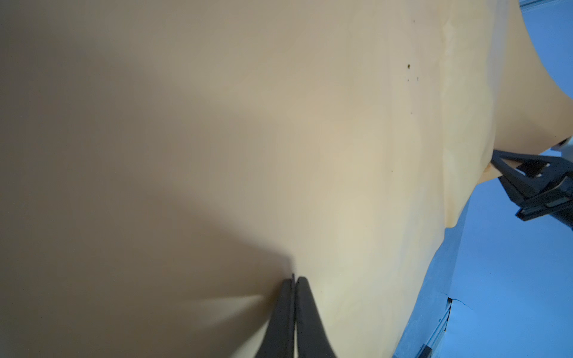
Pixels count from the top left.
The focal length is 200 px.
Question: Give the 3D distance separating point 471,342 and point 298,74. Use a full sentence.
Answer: Point 471,342 and point 298,74 are 77 cm apart.

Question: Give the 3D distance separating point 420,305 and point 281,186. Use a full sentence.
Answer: Point 420,305 and point 281,186 are 34 cm apart.

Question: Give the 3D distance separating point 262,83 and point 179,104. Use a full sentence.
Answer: Point 262,83 and point 179,104 are 3 cm apart.

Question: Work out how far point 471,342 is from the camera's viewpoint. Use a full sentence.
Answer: Point 471,342 has a depth from the camera of 52 cm.

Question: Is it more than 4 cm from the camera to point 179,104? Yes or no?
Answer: Yes

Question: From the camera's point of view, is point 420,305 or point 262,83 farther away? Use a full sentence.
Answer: Between point 262,83 and point 420,305, the one lying at greater depth is point 420,305.

